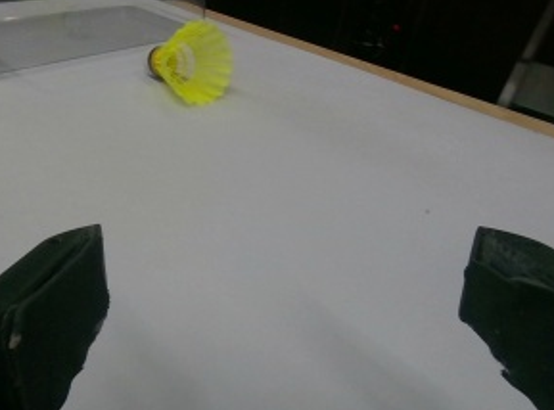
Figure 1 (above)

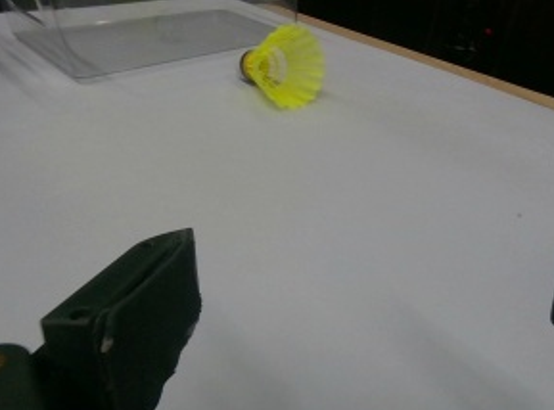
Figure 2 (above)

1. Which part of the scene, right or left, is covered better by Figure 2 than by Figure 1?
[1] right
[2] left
2
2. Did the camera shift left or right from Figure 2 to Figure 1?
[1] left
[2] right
2
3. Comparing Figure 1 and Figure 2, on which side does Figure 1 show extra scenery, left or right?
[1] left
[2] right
2
